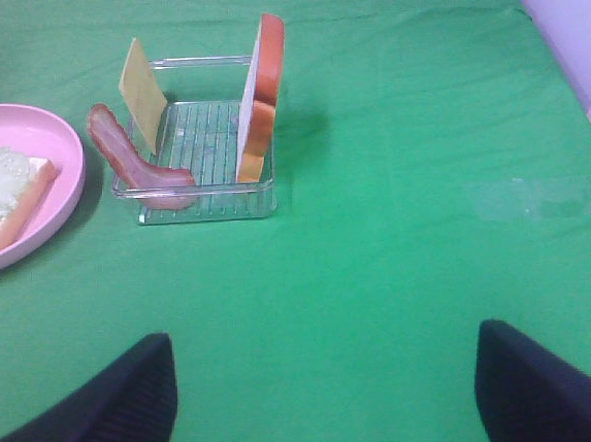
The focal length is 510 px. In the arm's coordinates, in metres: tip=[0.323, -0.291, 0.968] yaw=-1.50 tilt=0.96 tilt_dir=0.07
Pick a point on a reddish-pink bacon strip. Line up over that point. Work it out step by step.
Reddish-pink bacon strip: pixel (109, 138)
Spot straight below the gripper: below the picture
Gap right in the picture: about -0.163 m
Gap up in the picture: about 0.258 m
Picture right, in the arm's axes = (cos(yaw), sin(yaw)) = (cos(-1.50), sin(-1.50)) = (0.071, -0.997)
Picture up, in the arm's axes = (-sin(yaw), cos(yaw)) = (0.997, 0.071)
Move = gap right * picture right + gap up * picture up = -0.163 * (0.071, -0.997) + 0.258 * (0.997, 0.071) = (0.246, 0.181) m
New position = tip + move = (0.323, -0.291) + (0.246, 0.181) = (0.569, -0.110) m
Distance to move = sqrt(0.246^2 + 0.181^2) = 0.305 m
Lined up already (within 0.02 m)? 0.305 >= 0.02, so no
